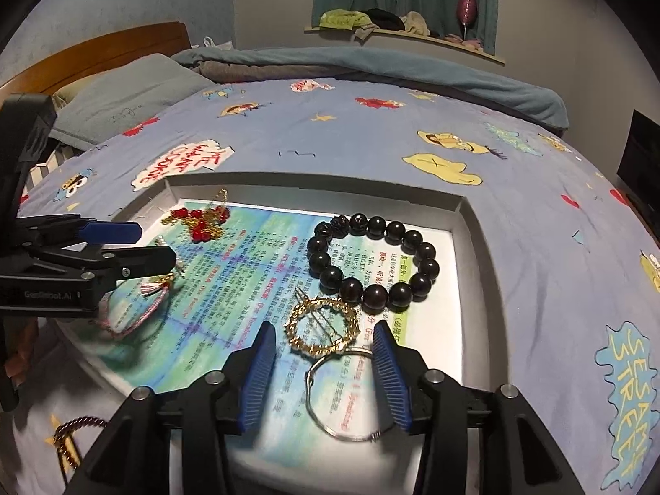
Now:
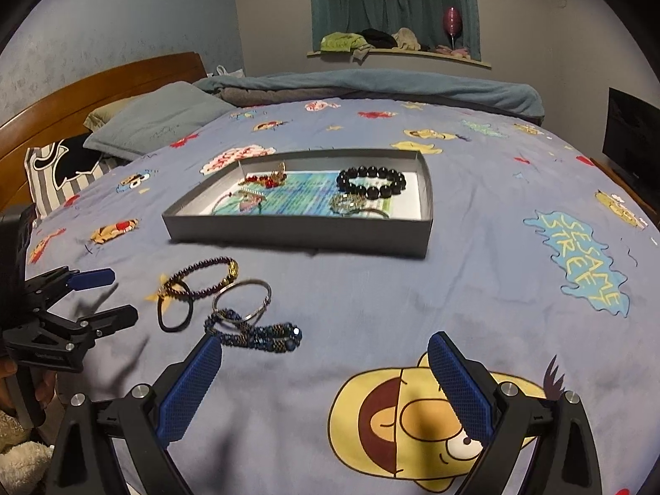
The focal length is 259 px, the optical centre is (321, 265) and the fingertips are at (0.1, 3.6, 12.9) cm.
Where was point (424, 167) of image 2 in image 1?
[478, 239]
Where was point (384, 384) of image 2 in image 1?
out of view
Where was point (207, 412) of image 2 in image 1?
out of view
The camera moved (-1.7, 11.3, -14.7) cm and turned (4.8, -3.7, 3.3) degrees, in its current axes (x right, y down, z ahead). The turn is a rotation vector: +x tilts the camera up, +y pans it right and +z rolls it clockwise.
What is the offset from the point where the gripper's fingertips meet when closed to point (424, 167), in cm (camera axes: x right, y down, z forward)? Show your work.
Match in image 1: (478, 239)
Lens distortion: too large to triangulate
Depth by eye ≈ 27.4 cm
Right of the camera ≈ 12.2 cm
Down from the camera ≈ -11.6 cm
Offset = (right, down, depth) − fingertips = (12.2, -11.6, 27.4) − (0.1, 3.6, 12.9) = (12.1, -15.2, 14.5) cm
Between the fingers? no
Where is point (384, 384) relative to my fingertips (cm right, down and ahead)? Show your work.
Match in image 1: out of view, so can't triangulate
Depth by eye ≈ 13.6 cm
Right of the camera ≈ 3.6 cm
Down from the camera ≈ 6.9 cm
Offset = (right, down, depth) − fingertips = (3.6, 6.9, 13.6) − (0.1, 3.6, 12.9) = (3.5, 3.3, 0.7) cm
Between the fingers? no
